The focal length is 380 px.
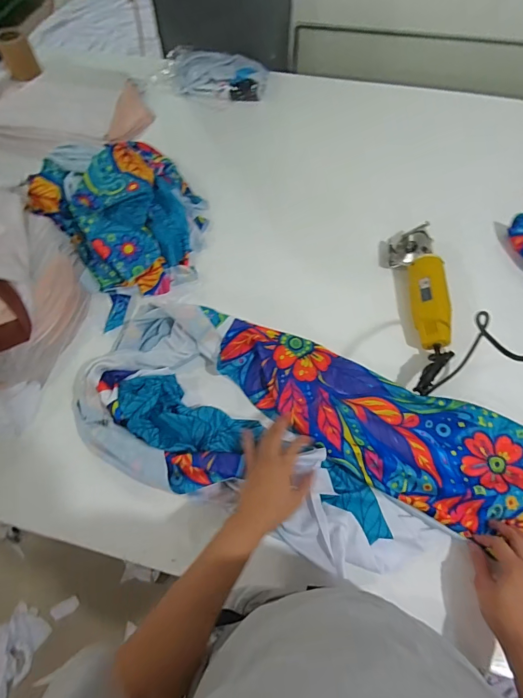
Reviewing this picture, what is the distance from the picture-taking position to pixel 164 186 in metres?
0.796

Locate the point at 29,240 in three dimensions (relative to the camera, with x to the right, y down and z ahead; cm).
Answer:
(-42.4, -19.9, 70.0)

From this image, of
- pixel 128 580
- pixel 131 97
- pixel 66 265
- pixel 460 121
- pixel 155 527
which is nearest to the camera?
pixel 155 527

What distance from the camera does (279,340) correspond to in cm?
67.4

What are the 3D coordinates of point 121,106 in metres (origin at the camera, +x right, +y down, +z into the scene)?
(-0.346, -0.598, 0.944)

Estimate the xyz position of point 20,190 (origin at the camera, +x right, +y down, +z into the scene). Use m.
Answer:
(-0.484, -0.319, 0.770)

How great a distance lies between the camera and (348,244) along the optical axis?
79.4 cm

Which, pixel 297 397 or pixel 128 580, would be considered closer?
pixel 297 397

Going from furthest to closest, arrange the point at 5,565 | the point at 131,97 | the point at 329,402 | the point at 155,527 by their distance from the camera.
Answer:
the point at 5,565
the point at 131,97
the point at 329,402
the point at 155,527

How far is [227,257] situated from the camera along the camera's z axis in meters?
0.799

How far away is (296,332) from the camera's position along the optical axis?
30.50 inches

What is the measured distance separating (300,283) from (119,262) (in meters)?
0.362

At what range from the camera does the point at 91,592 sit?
1336mm

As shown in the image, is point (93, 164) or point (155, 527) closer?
point (155, 527)

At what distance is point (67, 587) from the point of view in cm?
133.3

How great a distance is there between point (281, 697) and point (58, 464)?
54.3 centimetres

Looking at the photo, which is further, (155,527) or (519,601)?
(155,527)

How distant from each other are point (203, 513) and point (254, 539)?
0.140 meters

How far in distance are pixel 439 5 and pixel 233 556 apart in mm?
1410

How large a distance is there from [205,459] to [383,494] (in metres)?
0.269

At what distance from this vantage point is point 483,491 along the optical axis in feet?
1.837

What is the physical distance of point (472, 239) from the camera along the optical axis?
815 mm

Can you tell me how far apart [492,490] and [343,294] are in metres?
0.421
